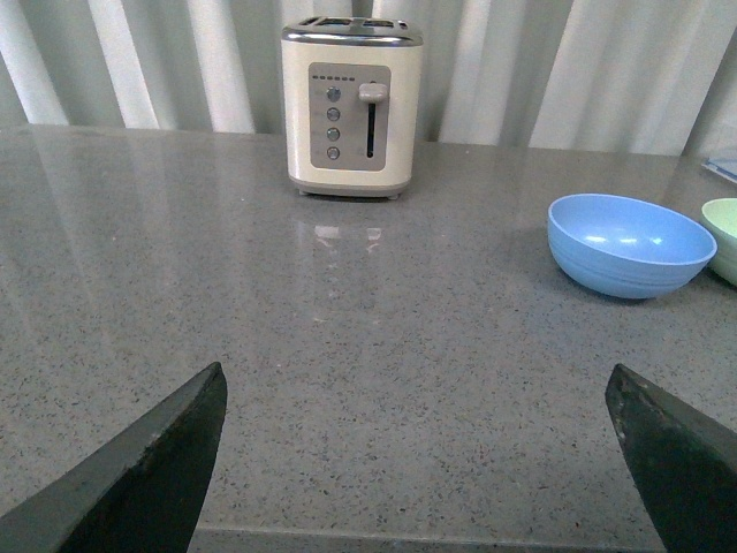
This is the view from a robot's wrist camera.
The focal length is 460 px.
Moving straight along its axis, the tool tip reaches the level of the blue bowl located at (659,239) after thirty-two centimetres.
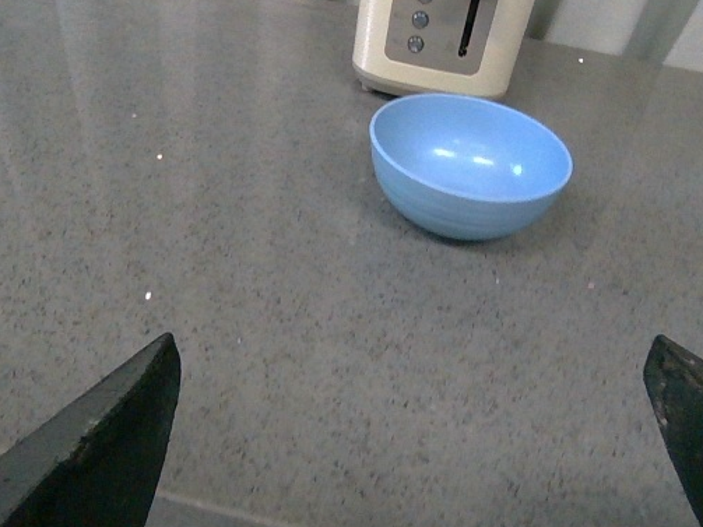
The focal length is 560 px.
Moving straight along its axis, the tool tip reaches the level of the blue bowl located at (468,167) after thirty-two centimetres.
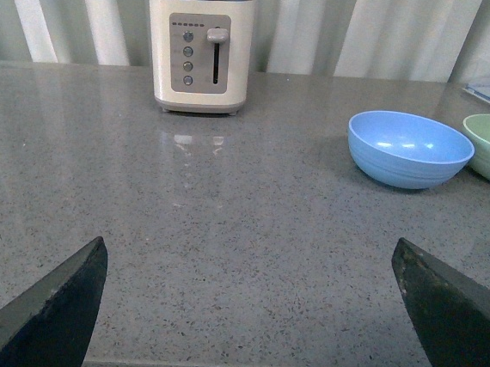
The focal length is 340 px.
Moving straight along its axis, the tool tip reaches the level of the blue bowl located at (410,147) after thirty-three centimetres.
